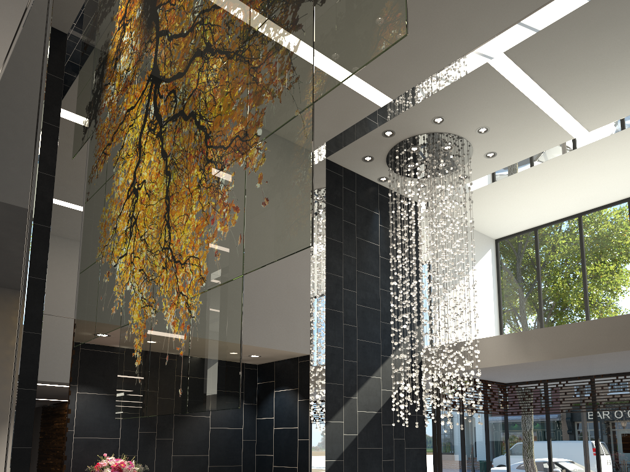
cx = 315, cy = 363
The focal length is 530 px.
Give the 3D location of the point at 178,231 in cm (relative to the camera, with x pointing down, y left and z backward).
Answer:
(-69, 71, -278)

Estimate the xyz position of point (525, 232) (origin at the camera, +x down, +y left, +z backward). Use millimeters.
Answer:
(-2711, -4334, -10943)

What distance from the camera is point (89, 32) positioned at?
454 cm

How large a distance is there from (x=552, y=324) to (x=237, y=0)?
9294 millimetres

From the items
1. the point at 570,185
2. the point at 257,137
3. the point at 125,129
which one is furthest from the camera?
the point at 570,185

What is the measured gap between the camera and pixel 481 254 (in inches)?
433

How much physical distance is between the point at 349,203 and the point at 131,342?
20.1 feet

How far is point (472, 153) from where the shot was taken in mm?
8110

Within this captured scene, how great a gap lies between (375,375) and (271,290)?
230 centimetres

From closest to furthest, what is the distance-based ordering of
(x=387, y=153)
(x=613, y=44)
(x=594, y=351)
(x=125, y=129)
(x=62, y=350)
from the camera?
(x=125, y=129)
(x=62, y=350)
(x=613, y=44)
(x=594, y=351)
(x=387, y=153)

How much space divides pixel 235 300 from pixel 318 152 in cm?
654

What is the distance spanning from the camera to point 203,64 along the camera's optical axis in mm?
2761

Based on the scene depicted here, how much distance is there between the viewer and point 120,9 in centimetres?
395

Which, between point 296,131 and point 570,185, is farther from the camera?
point 570,185

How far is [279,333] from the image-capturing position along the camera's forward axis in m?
7.25

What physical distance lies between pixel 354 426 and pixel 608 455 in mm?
4794

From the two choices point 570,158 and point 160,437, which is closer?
point 160,437

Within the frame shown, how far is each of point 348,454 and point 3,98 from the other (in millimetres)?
7003

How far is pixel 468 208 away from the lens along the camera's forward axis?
9.95 meters

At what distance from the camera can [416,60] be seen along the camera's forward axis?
20.2 ft

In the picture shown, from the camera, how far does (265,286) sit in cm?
719

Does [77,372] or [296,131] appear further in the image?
[77,372]

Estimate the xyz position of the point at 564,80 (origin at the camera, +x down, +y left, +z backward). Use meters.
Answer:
(-3.45, -3.05, -6.48)
